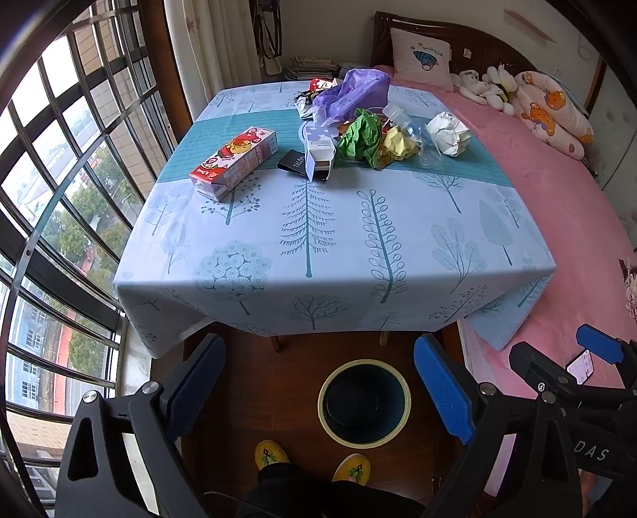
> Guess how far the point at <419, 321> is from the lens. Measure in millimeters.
Its depth is about 380 millimeters.
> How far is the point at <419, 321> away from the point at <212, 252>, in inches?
Just about 13.3 inches.
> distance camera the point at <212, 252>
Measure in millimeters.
Close to 287 millimeters.
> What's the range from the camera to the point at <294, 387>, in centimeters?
Close to 83.8 centimeters.
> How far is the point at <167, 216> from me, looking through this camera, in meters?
0.325 meters from the camera.
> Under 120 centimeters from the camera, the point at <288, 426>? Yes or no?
yes
